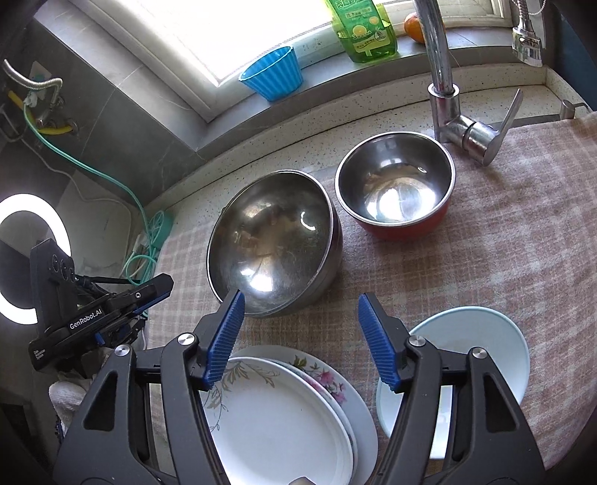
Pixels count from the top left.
The faucet at [444, 94] is less than 8 cm from camera, true? Return a boolean. false
Tell me the distance from the camera to the red-sided steel bowl at [396, 186]. (in cm) Round it. 22
Quick one: depth of the white leaf-patterned plate at [275, 418]? (in cm) Round it. 17
I need to know which of the floral plate at [328, 376] and the blue cup at [272, 74] is farther from the camera. blue cup
When you look at this picture and think about how far things are from the camera, which would you say is nearer, the point at [390, 409] or the large steel bowl at [268, 239]? point at [390, 409]
Of the two, the point at [462, 185] and the point at [350, 147], which is closest to the camera? point at [462, 185]
